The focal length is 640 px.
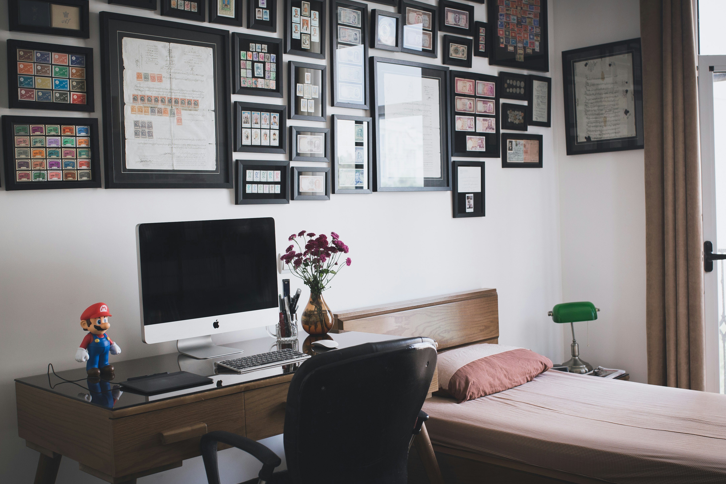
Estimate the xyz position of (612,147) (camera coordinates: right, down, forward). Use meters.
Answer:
(1.53, -0.58, 3.94)

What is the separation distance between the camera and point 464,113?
11.8 feet

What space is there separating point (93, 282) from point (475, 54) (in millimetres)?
2470

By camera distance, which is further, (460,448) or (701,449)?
(460,448)

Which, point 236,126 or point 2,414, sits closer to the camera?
point 2,414

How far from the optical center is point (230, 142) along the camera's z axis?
2600 millimetres

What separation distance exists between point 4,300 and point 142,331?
1.52 feet

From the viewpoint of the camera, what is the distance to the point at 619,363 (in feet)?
13.1

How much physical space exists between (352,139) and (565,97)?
174 centimetres

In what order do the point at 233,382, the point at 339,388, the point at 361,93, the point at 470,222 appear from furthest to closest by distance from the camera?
1. the point at 470,222
2. the point at 361,93
3. the point at 233,382
4. the point at 339,388

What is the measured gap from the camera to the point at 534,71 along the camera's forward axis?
405 cm

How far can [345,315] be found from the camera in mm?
2887

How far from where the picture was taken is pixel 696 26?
366 cm

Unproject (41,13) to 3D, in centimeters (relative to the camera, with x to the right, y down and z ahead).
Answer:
(-107, -76, 214)

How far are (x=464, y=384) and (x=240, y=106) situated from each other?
1.51 metres

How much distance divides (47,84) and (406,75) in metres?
1.76

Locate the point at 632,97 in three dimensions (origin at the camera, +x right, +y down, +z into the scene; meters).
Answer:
(1.60, -0.86, 3.85)

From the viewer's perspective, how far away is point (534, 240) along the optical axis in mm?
4063

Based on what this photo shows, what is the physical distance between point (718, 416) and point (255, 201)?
203 cm

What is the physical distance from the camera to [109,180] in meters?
2.29

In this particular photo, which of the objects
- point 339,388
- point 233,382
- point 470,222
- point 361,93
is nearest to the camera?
point 339,388

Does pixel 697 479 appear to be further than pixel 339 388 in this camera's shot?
Yes

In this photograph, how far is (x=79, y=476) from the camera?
219cm
